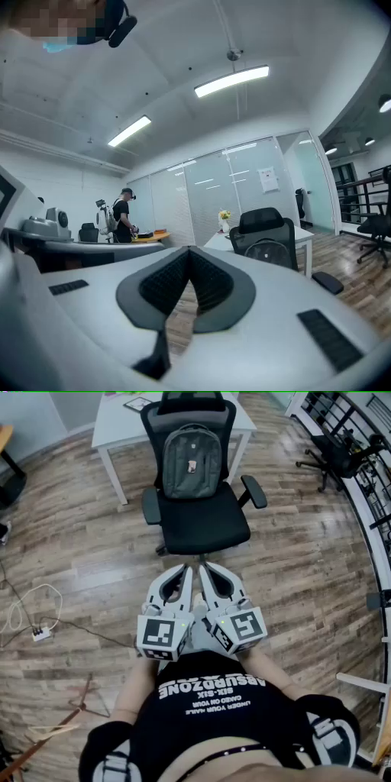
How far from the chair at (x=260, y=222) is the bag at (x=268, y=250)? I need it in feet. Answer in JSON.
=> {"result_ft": 0.7}
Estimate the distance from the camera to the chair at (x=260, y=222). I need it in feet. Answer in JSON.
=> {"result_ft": 2.8}
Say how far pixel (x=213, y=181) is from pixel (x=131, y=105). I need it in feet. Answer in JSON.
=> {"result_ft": 8.5}
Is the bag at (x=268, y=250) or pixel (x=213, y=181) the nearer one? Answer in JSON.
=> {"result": "bag at (x=268, y=250)"}
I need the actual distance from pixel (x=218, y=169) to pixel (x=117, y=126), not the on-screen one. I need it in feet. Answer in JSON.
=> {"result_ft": 9.4}
